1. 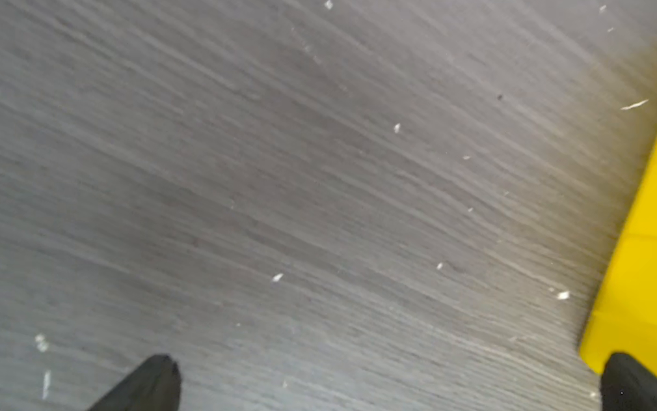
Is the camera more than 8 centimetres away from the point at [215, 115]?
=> Yes
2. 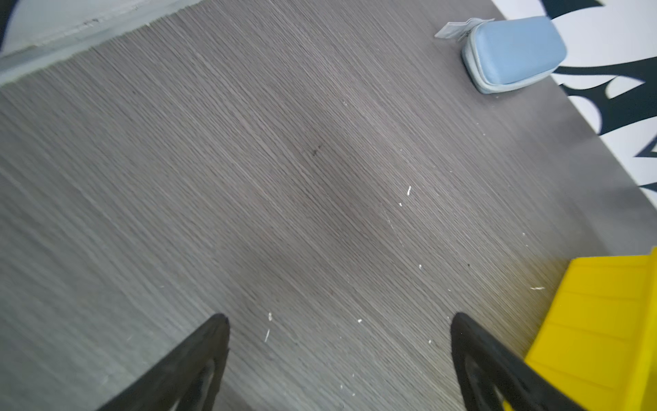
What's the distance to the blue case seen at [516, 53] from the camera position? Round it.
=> 29 centimetres
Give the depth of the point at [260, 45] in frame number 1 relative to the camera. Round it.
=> 16 centimetres
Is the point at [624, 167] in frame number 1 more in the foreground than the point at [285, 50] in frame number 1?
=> No
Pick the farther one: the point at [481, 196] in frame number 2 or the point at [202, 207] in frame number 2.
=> The point at [481, 196] in frame number 2
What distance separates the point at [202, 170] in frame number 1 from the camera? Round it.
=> 16 centimetres
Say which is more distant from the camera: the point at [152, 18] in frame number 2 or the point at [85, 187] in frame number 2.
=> The point at [152, 18] in frame number 2
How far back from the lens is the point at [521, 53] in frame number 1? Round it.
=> 21 centimetres
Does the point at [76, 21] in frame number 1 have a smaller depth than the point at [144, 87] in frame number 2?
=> Yes
